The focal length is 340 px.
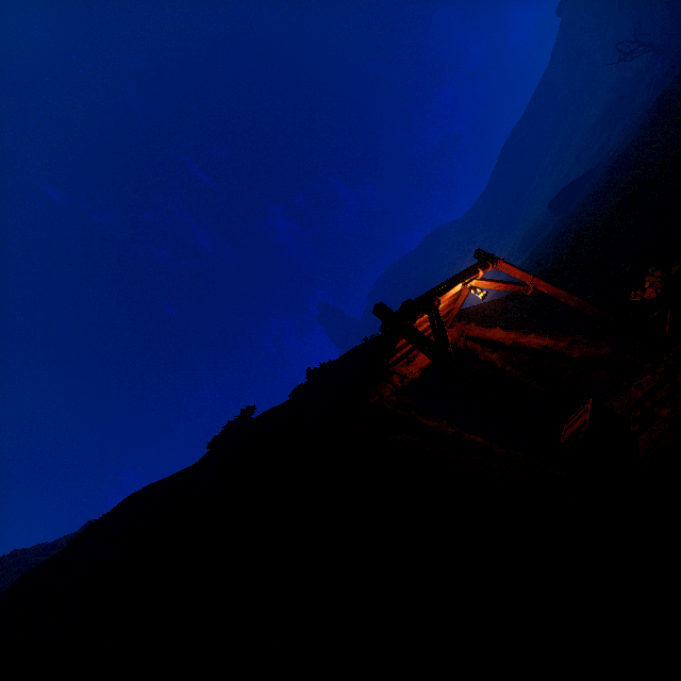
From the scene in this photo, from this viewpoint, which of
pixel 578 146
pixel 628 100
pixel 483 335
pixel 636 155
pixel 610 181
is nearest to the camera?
pixel 483 335

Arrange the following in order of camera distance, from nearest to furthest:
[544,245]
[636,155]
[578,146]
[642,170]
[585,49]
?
1. [642,170]
2. [636,155]
3. [544,245]
4. [578,146]
5. [585,49]

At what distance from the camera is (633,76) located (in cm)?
4741

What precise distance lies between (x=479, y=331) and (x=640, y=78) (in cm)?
6232

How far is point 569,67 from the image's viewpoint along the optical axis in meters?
71.4

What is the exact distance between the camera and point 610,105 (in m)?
51.3

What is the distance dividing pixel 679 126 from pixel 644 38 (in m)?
51.1

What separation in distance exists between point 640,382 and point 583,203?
33814mm

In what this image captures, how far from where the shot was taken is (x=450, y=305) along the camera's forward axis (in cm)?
984

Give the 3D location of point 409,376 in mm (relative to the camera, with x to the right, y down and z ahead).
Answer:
(1701, 883, 8438)

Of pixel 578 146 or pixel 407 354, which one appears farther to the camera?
pixel 578 146

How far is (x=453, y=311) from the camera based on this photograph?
10.0 m

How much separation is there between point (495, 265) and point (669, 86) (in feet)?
115

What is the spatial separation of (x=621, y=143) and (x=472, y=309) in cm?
3977

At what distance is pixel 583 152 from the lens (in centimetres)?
5597

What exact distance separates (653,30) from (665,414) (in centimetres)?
6764

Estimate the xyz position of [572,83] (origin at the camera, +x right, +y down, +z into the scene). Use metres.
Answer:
(48.86, -54.01, 71.56)

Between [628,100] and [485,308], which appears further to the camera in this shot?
[628,100]

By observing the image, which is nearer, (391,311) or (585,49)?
(391,311)

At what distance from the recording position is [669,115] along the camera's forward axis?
20094 mm

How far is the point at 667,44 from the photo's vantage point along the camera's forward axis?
4144 centimetres

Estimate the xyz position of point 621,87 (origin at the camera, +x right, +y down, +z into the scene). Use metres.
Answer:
(41.72, -37.46, 50.47)

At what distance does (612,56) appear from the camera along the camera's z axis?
57.4 m
